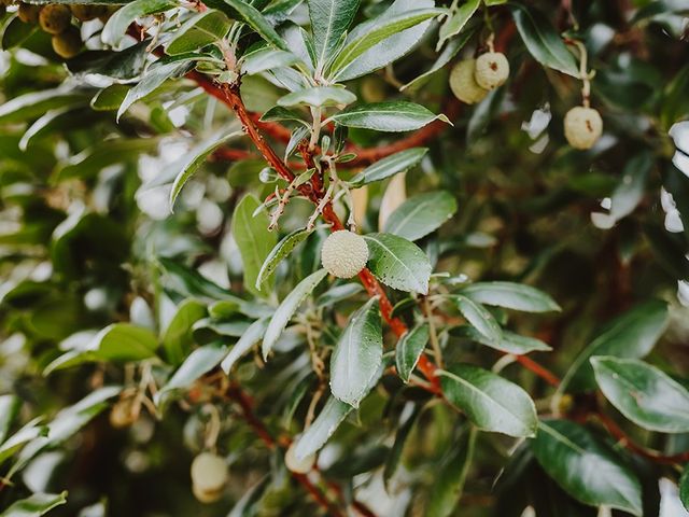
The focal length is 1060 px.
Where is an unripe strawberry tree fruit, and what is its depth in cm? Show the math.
Position in the image: (345, 253)
Opposite edges: (334, 275), (354, 233)
Size in the image = sqrt((354 - 334)^2 + (275 - 233)^2) = 47 px
Real size ≈ 1.8 cm
Depth = focal length * real size / size in the image = 1060 * 1.8 / 47 = 40.6 cm
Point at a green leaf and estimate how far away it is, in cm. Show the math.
Position in the image: (387, 116)
Opposite edges: (327, 120), (445, 116)
Size in the image = sqrt((445 - 327)^2 + (120 - 116)^2) = 118 px
Real size ≈ 4.6 cm
Depth = focal length * real size / size in the image = 1060 * 4.6 / 118 = 41.3 cm
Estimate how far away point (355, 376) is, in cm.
42.2
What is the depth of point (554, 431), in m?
0.551
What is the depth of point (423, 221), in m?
0.511
